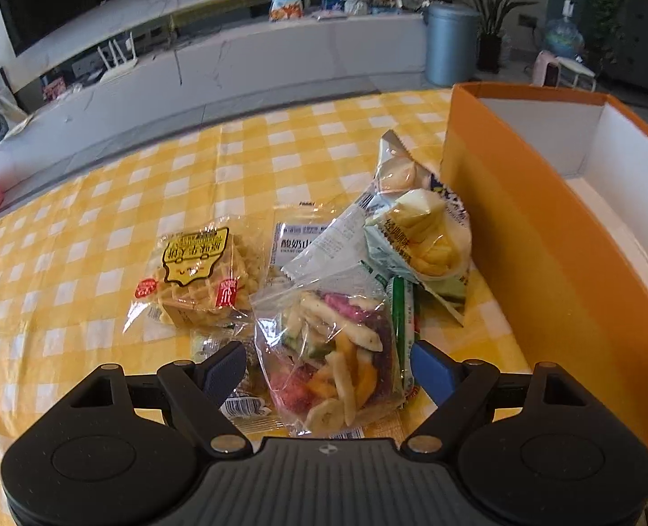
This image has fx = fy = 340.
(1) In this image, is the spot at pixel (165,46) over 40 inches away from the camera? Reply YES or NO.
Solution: YES
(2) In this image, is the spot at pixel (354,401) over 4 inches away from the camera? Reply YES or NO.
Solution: YES
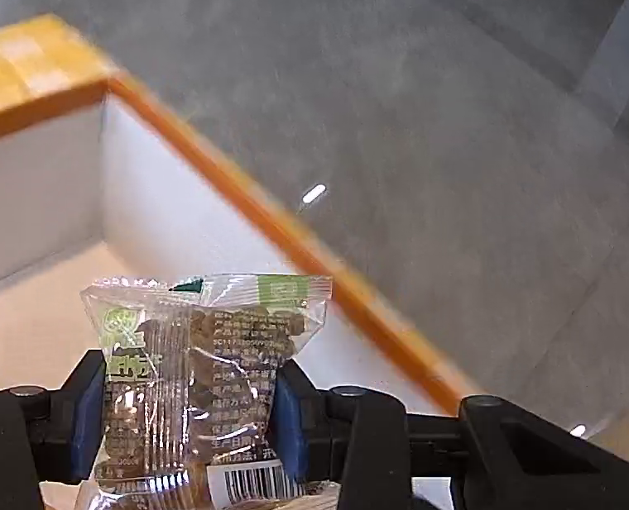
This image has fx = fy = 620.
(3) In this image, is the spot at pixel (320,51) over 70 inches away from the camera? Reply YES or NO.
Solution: NO
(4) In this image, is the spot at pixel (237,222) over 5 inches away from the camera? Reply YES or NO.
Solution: YES
